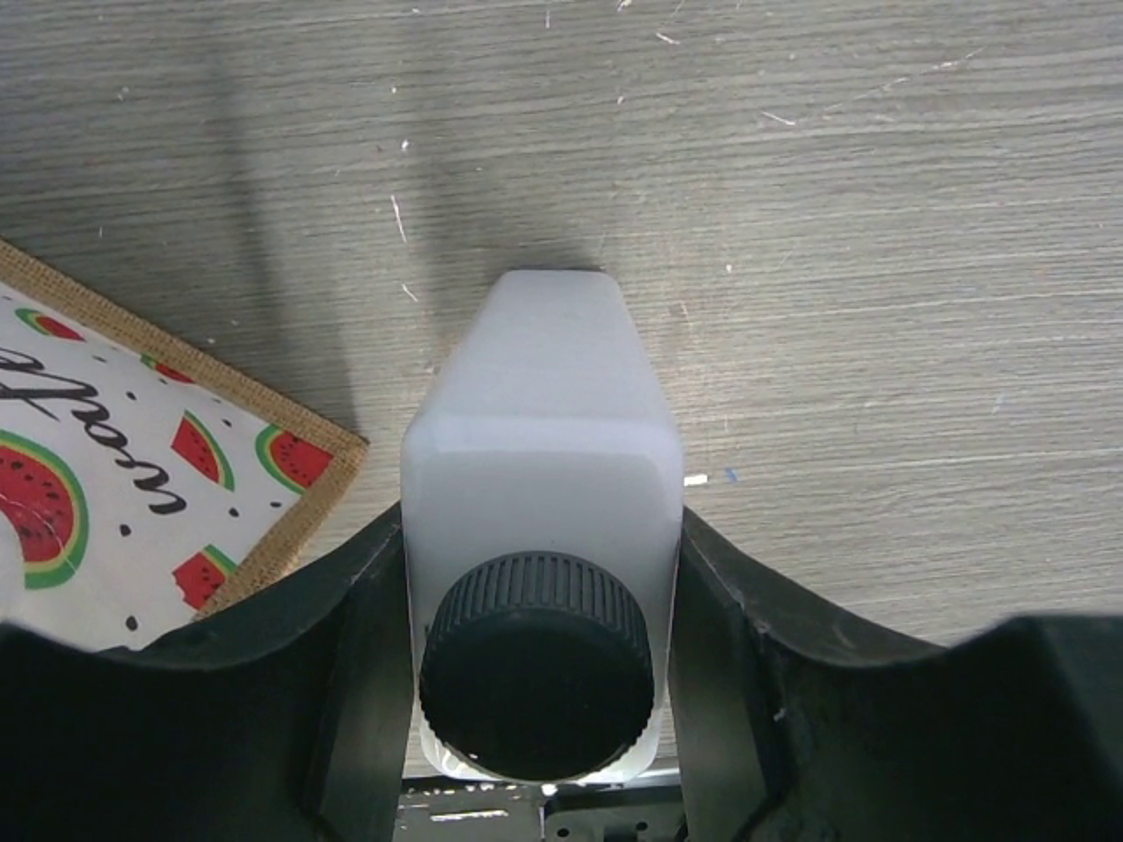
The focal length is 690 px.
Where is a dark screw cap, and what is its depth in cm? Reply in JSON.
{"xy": [537, 681], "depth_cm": 9.9}
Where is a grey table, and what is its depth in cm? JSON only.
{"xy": [878, 264], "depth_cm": 25.9}
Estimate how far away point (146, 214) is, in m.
0.241
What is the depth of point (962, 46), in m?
0.234
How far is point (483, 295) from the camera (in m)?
0.257
